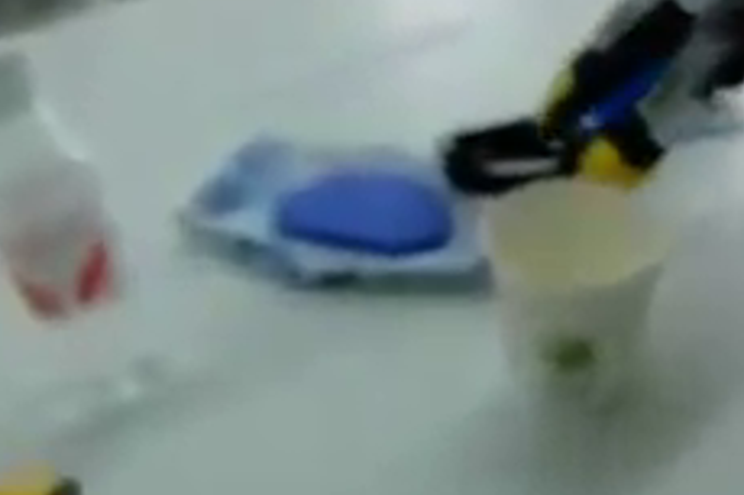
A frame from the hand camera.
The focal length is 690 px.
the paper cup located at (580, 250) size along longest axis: 8.8 centimetres
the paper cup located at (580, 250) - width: 5.9 centimetres
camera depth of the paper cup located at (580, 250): 27.9 centimetres
